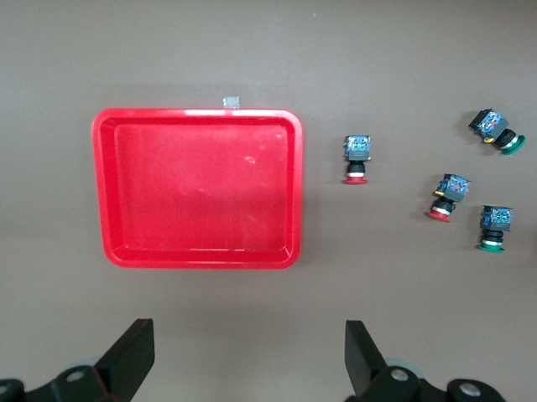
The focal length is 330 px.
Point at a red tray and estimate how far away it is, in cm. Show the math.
Position in the image: (200, 186)
Endpoints: (97, 188), (301, 188)
Apparent span = 301 - 97 = 204 px
Real span ≈ 33.0 cm
Distance = focal length * real span / apparent span = 330 * 33.0 / 204 = 53.4 cm
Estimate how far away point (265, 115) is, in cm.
50.6
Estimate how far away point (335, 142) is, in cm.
54.2
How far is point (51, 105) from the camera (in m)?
0.53
